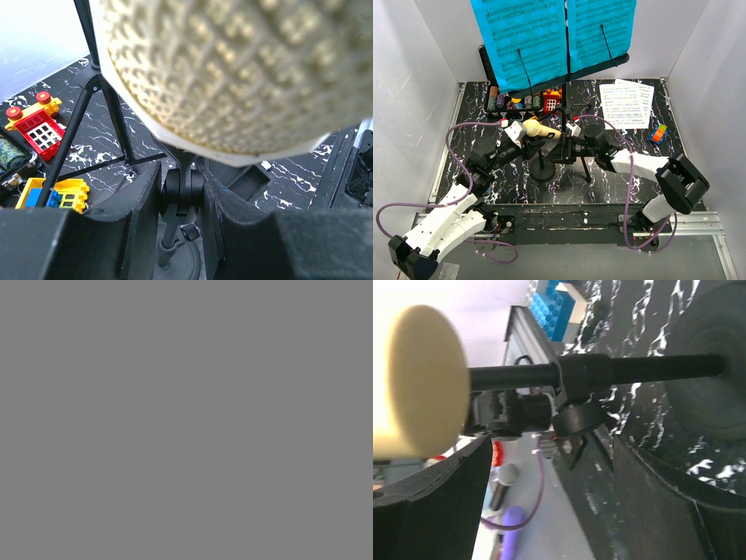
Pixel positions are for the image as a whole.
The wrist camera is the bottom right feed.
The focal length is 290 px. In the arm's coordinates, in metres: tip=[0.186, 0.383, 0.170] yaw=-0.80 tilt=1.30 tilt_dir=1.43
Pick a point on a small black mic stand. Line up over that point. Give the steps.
Small black mic stand: at (651, 363)
Spot straight below the gripper: (739, 431)
Gap right in the picture ≈ -0.001 m
Gap up in the picture ≈ 0.044 m
Picture right, in the arm's axes = (cos(yaw), sin(yaw)) = (cos(-0.80), sin(-0.80)) = (0.697, -0.717)
Picture up, in the arm's axes = (-sin(yaw), cos(yaw)) = (0.717, 0.697)
Move = gap right × picture right + gap up × picture up = -0.001 × (0.697, -0.717) + 0.044 × (0.717, 0.697) = (0.031, 0.031) m
New position = tip + move = (0.186, 0.383) + (0.031, 0.031) = (0.217, 0.414) m
Length of the move = √(0.031² + 0.031²) = 0.044 m
Lined up already (within 0.02 m)? 0.044 ≥ 0.02, so no
